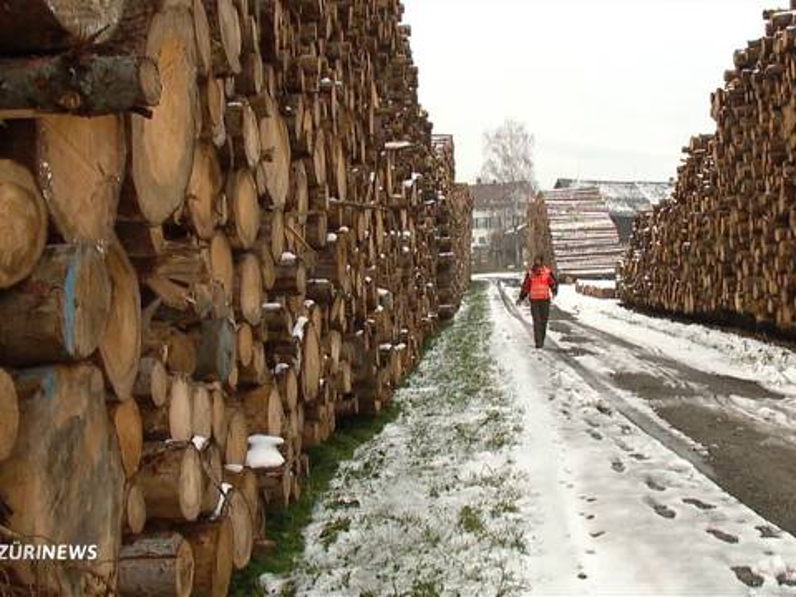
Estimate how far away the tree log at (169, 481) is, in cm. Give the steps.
Opposite edges: (170, 442), (171, 521)
Actual size ≈ 28.8 cm
Size in the image = √((171 − 170)² + (521 − 442)²) = 79 px
Focal length ≈ 840 px
Distance = focal length × actual size / size in the image = 840 × 28.8 / 79 = 306.2 cm
